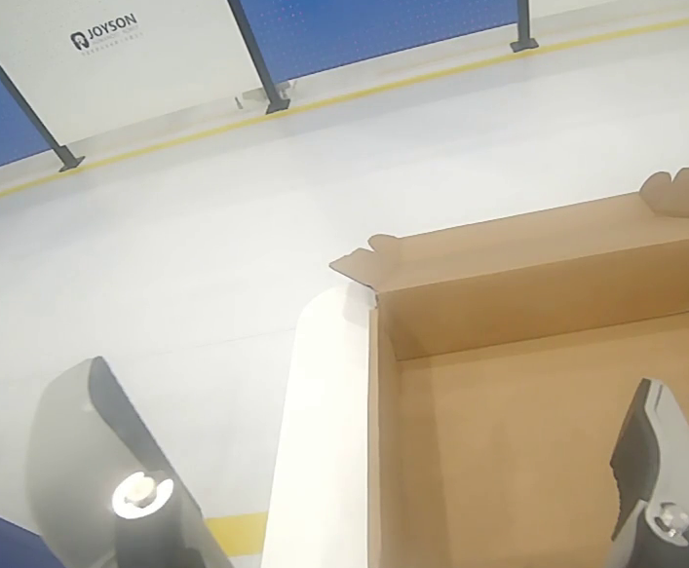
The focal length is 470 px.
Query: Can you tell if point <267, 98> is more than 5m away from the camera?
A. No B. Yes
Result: A. No
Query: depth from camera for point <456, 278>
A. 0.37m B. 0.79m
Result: A. 0.37m
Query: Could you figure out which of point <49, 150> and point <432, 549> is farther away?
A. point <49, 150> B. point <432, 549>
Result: A. point <49, 150>
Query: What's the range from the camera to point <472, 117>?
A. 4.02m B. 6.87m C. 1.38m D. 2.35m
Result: D. 2.35m
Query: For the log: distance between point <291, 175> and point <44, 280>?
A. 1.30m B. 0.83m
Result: A. 1.30m
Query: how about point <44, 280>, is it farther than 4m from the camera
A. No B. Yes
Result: A. No
